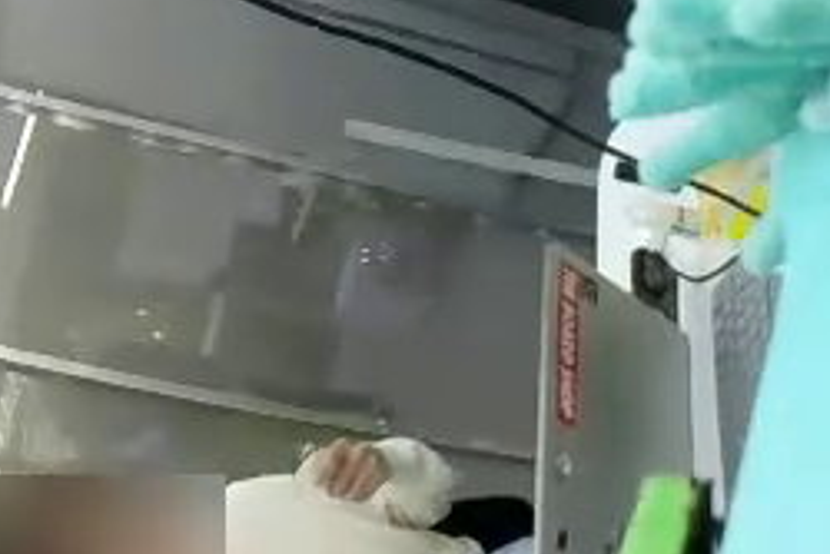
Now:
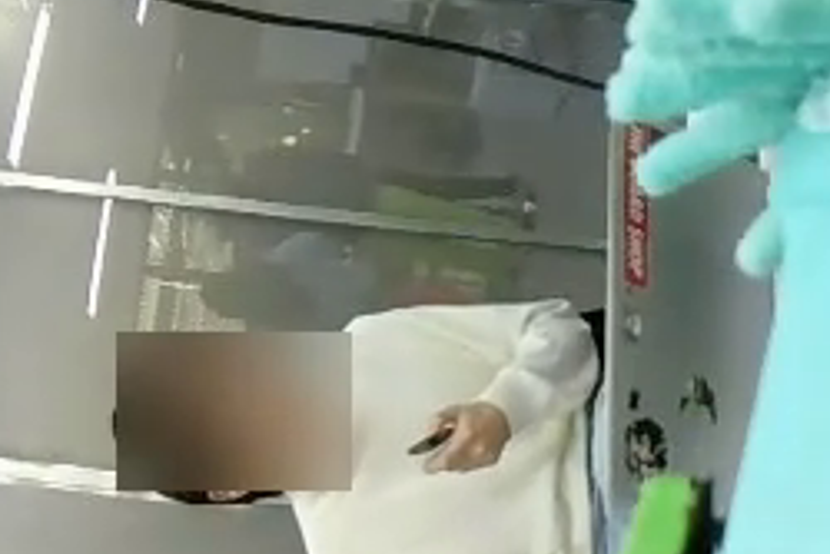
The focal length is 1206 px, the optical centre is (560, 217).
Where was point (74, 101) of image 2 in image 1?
out of view
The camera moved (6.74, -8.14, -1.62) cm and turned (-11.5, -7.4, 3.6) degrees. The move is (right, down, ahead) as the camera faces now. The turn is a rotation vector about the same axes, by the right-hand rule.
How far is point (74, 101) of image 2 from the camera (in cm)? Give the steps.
Match in image 1: out of view, so can't triangulate
Estimated depth ≈ 253.3 cm
